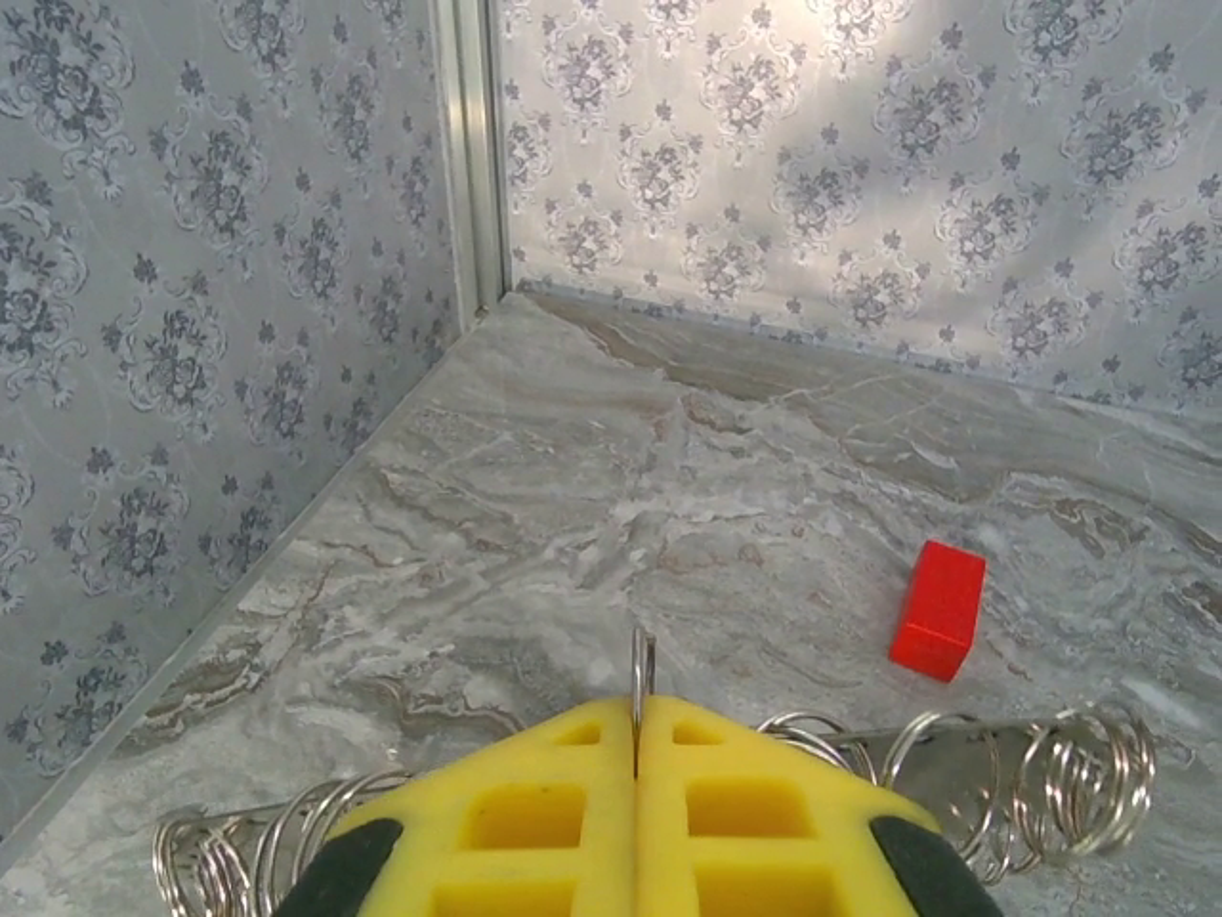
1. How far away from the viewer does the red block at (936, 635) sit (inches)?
Somewhere near 13.2 inches.
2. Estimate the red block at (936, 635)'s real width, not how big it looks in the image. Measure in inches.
Maybe 1.3 inches.
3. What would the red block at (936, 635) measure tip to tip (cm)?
Around 6.5 centimeters long.
